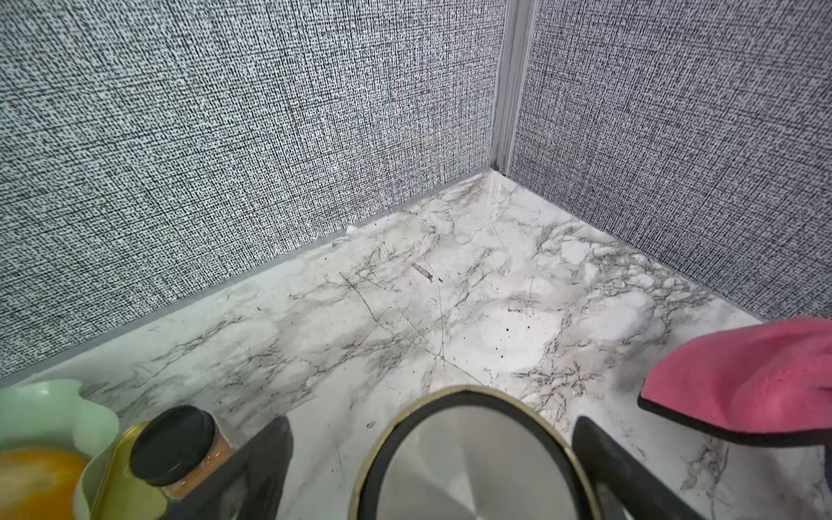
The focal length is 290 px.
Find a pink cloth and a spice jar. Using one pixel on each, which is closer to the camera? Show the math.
Pink cloth: at (746, 380), depth ≈ 20.6 cm
Spice jar: at (186, 443), depth ≈ 18.5 cm
Depths: 18.5 < 20.6
Answer: spice jar
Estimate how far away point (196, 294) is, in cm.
38.7
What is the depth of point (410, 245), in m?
0.44
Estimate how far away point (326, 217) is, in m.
0.50
